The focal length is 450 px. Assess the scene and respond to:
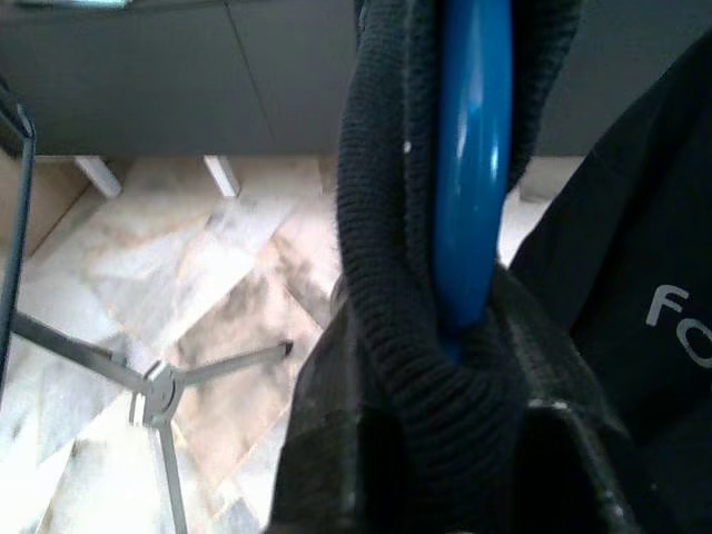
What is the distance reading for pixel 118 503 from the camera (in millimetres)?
809

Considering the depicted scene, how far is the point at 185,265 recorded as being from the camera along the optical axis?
3.732 ft

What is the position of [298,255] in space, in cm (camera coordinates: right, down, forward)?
(-14.1, -1.6, 109.6)

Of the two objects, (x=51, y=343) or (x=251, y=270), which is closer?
(x=51, y=343)

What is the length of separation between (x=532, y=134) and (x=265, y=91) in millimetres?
879

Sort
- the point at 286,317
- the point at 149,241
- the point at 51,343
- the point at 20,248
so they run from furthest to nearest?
the point at 149,241 > the point at 286,317 > the point at 51,343 > the point at 20,248

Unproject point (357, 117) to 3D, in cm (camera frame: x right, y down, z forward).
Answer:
(0.0, -2.2, 6.8)

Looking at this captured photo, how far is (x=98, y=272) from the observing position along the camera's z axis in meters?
1.177

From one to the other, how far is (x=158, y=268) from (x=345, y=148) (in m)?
1.191

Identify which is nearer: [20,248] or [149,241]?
[20,248]

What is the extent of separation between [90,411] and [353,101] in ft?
3.531

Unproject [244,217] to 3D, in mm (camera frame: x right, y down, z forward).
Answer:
(-302, -119, 1207)

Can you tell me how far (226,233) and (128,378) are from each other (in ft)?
2.246

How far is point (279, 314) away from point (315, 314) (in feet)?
0.268

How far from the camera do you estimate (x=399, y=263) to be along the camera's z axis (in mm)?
62

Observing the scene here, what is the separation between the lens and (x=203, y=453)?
836mm

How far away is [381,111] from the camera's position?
6.6 centimetres

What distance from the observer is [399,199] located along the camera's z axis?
2.52 inches

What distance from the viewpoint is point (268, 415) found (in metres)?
0.861

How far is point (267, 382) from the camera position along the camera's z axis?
2.964 feet

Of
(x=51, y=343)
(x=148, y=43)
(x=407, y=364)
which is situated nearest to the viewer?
(x=407, y=364)

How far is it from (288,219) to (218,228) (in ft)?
0.634

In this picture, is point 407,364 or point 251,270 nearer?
point 407,364
